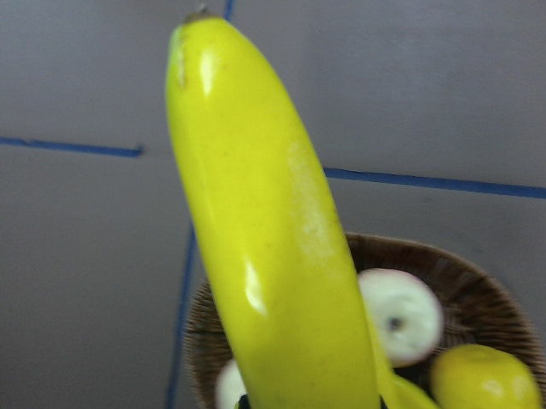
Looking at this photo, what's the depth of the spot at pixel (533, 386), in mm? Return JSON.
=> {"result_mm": 288}
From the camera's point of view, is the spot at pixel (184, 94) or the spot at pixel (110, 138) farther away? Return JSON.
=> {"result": "spot at pixel (110, 138)"}
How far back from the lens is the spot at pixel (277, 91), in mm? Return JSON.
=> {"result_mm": 121}
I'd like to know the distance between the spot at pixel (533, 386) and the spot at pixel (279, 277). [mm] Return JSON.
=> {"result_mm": 284}
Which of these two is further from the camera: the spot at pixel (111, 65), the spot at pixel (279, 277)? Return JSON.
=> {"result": "spot at pixel (111, 65)"}
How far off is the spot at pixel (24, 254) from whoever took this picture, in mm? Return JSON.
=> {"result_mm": 510}
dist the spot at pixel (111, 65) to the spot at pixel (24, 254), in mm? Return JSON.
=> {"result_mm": 267}
